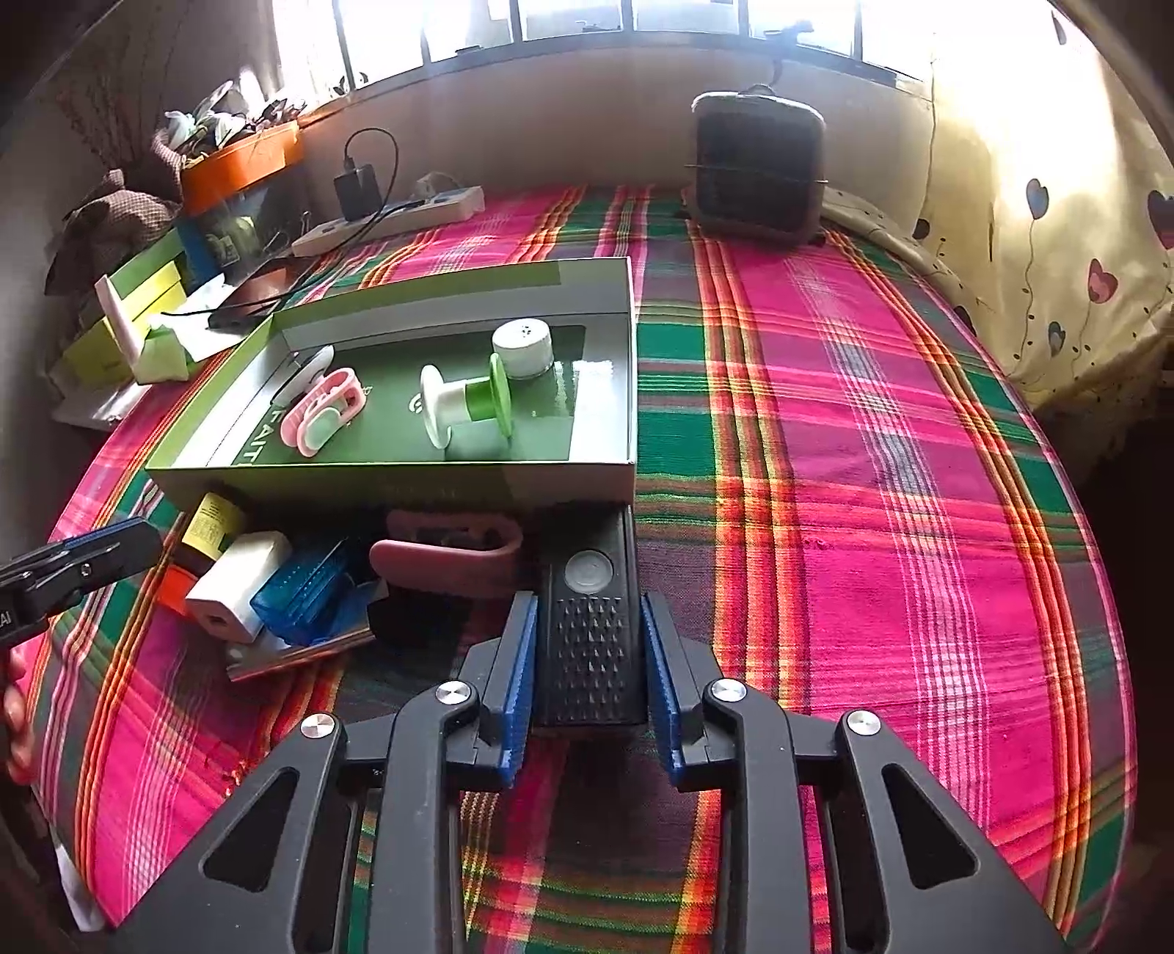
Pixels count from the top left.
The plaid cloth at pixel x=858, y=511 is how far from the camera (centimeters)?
about 14.4 cm
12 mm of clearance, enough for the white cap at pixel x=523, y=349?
no
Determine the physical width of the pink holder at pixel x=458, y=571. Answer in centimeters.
about 2.5 cm
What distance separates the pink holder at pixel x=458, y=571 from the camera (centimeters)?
about 12.6 cm
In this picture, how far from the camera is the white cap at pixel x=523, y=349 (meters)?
about 0.190 m
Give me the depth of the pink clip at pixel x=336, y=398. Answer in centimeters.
about 18.8 cm
